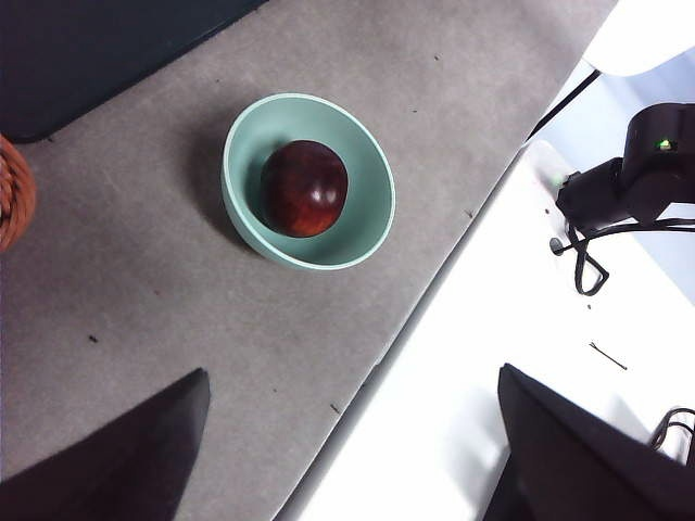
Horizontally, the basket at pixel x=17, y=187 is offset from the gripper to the left.
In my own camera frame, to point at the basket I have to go up.
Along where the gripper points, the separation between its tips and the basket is 12.2 cm.
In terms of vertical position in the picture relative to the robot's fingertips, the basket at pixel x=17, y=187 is further up.
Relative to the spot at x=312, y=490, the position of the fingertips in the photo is higher.
